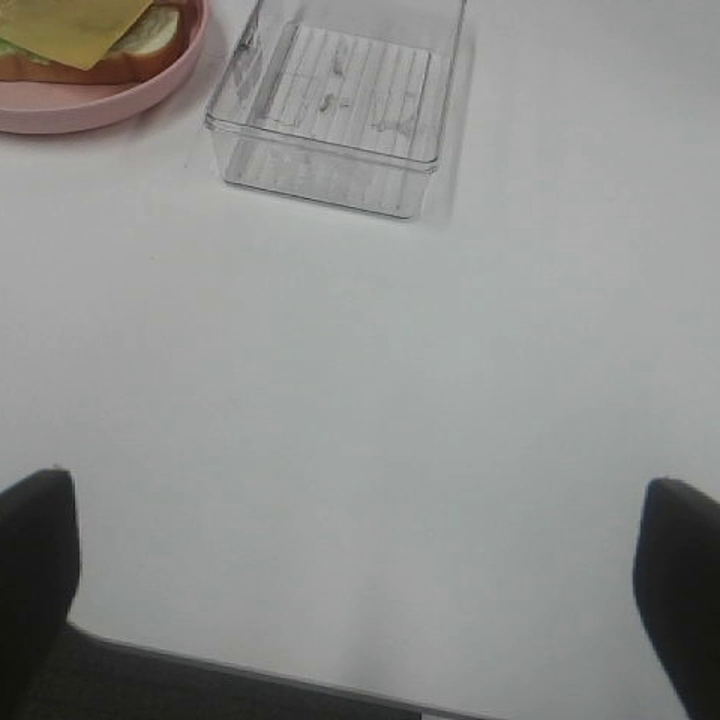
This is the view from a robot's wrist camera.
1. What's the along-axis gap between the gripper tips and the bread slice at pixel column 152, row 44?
Around 41.2 centimetres.
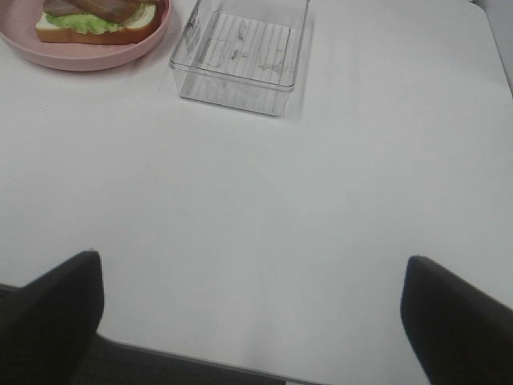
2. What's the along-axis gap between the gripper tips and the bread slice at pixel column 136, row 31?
Around 40.2 centimetres.
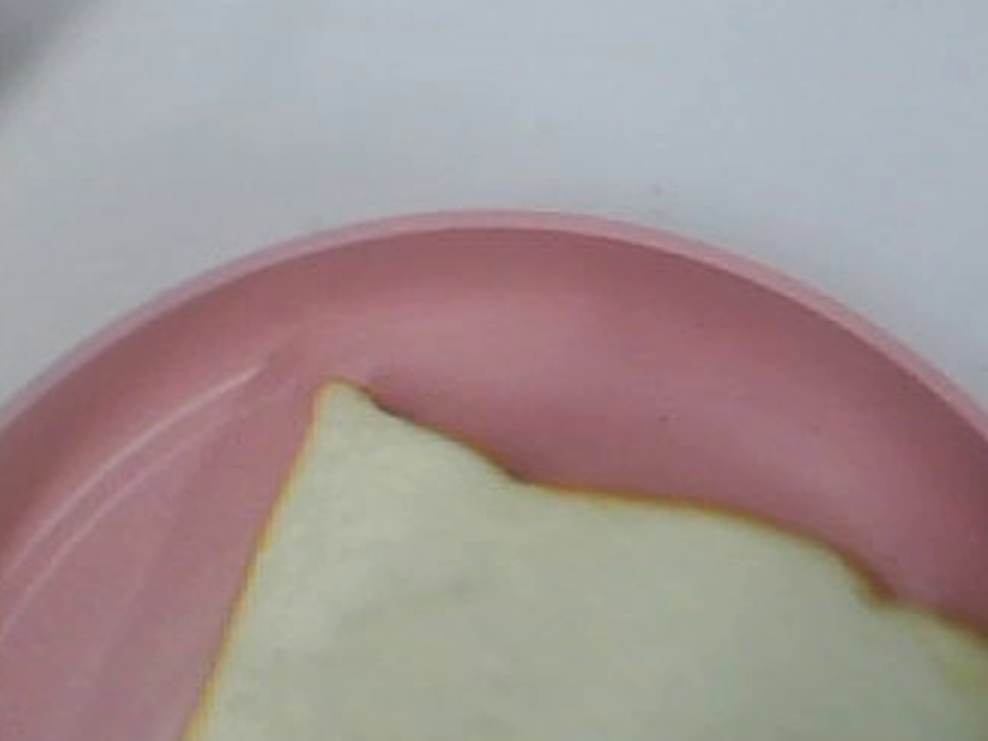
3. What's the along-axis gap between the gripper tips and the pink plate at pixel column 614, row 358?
Around 12.9 centimetres.
